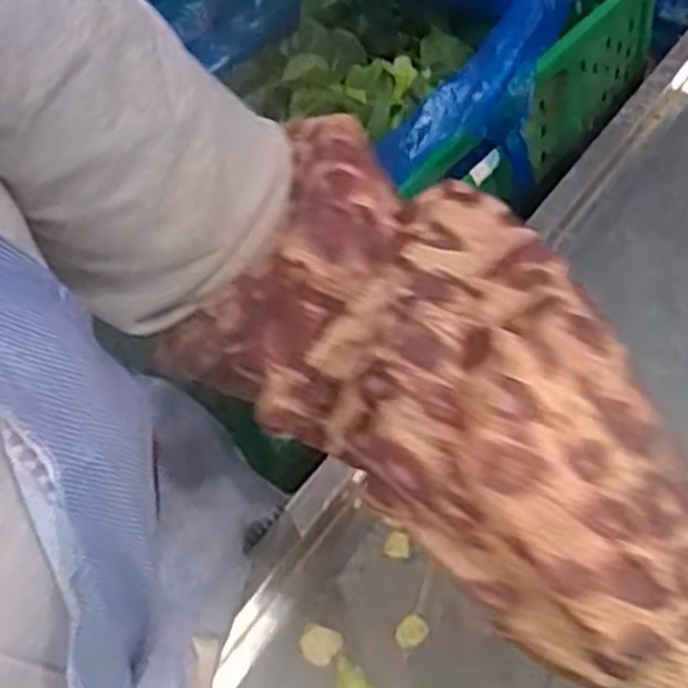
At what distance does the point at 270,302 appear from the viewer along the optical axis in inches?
11.62

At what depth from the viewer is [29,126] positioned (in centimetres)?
24.6

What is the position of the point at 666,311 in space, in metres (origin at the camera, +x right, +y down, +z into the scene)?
(0.205, -0.021, 0.540)

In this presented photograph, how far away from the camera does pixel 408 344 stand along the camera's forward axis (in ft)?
0.995

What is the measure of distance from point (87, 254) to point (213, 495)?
16.6 centimetres

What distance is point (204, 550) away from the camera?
0.414m

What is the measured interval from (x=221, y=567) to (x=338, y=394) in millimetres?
133

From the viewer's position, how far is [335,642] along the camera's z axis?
455mm

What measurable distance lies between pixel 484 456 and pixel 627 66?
0.744 metres

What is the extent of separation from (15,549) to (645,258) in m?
0.451

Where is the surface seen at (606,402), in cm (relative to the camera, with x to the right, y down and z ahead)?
(8.9, 1.9, 29.3)

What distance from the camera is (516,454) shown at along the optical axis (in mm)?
285

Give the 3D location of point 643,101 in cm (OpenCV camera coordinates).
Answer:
(23.3, -18.8, 64.8)

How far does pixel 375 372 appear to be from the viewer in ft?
1.033

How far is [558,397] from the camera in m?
0.286

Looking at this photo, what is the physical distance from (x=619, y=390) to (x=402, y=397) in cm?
7.5

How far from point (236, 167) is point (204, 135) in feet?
0.047

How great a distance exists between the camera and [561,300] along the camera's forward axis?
1.004 ft
